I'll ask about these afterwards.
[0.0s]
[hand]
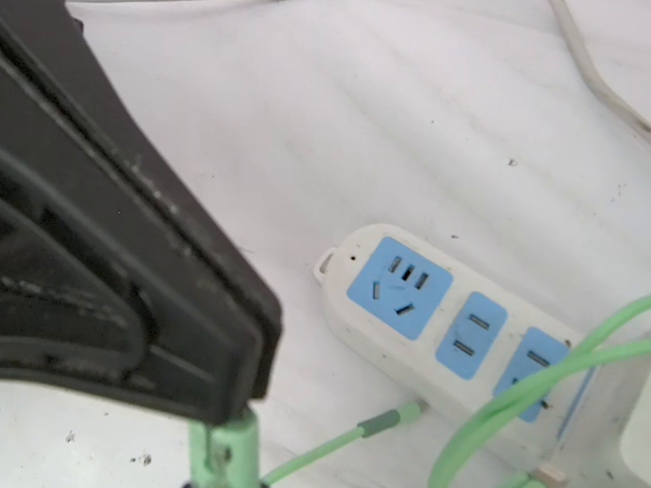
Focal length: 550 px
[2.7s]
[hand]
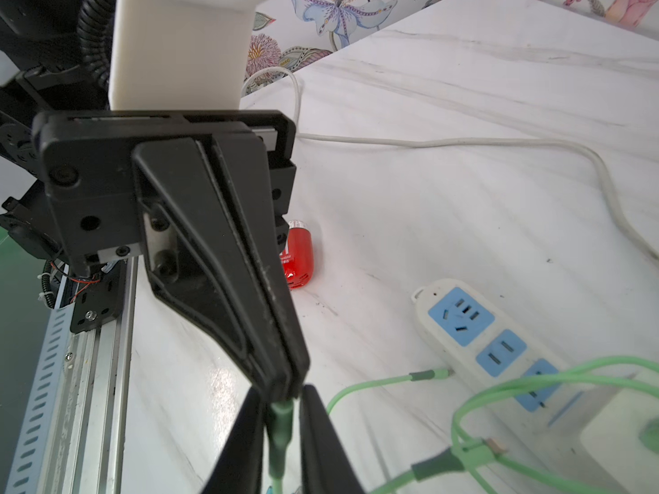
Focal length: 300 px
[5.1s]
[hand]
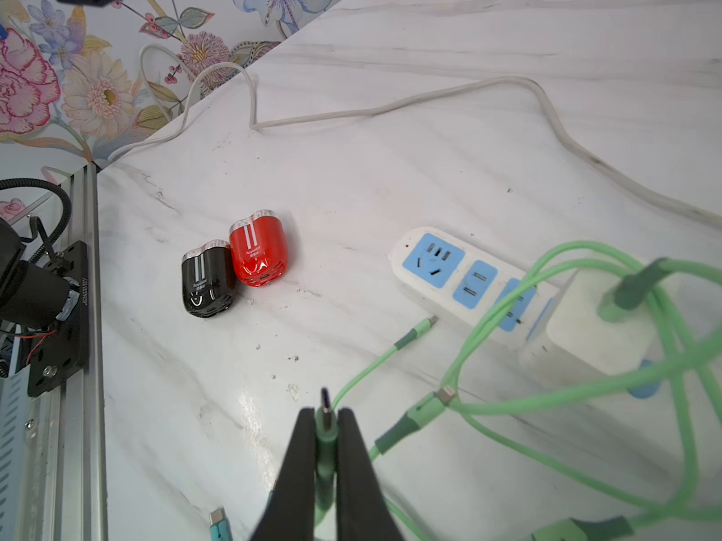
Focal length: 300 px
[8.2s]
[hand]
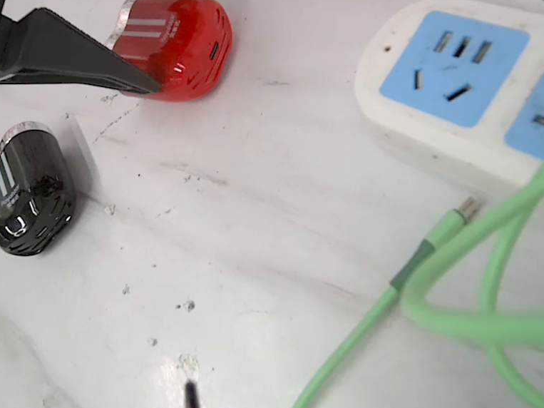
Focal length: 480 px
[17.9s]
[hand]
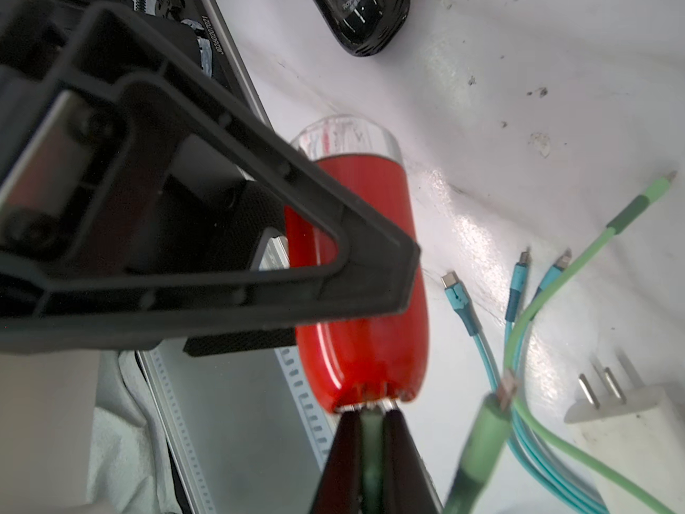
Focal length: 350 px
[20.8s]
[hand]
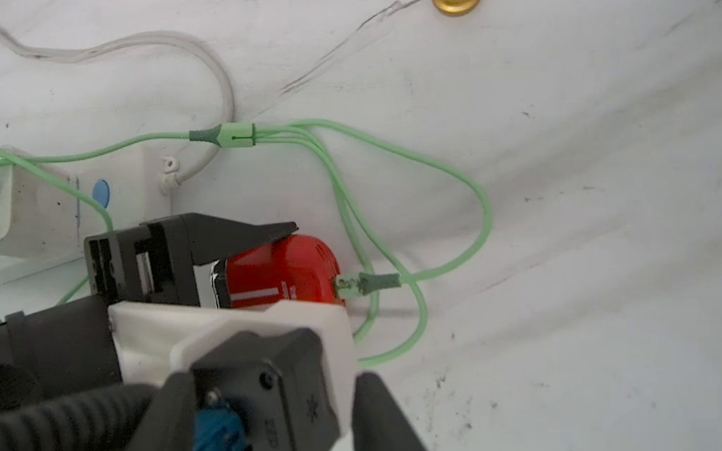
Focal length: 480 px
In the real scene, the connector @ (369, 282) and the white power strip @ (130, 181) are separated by 15.9 centimeters, point to point.
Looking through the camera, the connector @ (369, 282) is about 27.8 centimeters away.
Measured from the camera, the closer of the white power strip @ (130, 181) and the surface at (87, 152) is the white power strip @ (130, 181).
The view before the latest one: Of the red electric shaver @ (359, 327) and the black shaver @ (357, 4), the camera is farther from the black shaver.
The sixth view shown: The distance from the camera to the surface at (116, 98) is 33.3 centimeters.
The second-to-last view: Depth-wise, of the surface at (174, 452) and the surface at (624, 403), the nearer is the surface at (624, 403).
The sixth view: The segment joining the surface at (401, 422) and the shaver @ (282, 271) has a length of 15.4 centimeters.
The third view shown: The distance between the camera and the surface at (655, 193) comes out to 24.9 centimeters.
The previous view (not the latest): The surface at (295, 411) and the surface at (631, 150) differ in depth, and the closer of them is the surface at (631, 150).
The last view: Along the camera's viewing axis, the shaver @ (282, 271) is 23.5 centimeters out.
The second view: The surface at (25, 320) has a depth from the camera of 37.3 centimeters.
